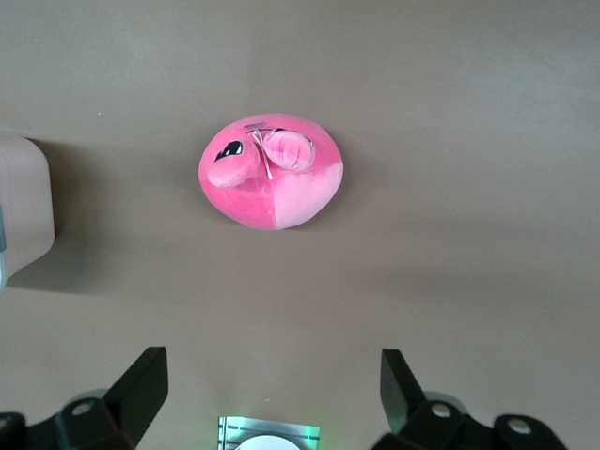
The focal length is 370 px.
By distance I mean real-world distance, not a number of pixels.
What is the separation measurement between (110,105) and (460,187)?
1.772ft

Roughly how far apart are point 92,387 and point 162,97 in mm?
554

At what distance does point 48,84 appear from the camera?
1.764ft

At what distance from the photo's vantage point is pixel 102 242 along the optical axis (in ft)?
1.98

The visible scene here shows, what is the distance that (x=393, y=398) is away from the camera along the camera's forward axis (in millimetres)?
128

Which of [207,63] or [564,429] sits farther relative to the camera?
[564,429]

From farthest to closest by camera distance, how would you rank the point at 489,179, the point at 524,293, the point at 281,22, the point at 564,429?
the point at 564,429 > the point at 524,293 > the point at 489,179 > the point at 281,22

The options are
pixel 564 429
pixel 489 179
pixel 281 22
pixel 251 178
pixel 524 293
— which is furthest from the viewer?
pixel 564 429

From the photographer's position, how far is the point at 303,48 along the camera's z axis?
0.51 m

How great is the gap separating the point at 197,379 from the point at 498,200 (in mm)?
600

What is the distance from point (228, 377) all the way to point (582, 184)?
0.66m

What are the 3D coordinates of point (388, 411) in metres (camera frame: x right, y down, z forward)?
(0.033, 0.071, 0.136)

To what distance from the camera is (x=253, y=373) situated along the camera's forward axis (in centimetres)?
65.9

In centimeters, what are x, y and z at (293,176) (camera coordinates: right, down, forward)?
(-0.7, -5.6, 41.6)

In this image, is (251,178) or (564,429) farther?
(564,429)

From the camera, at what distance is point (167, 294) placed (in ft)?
2.05

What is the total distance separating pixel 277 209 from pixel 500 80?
1.201ft

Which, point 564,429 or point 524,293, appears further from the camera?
point 564,429

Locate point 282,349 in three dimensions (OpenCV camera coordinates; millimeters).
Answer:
(-31, 219, 641)

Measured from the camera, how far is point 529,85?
0.51m

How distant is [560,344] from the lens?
611mm

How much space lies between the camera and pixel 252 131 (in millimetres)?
403

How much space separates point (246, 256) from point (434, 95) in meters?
0.38
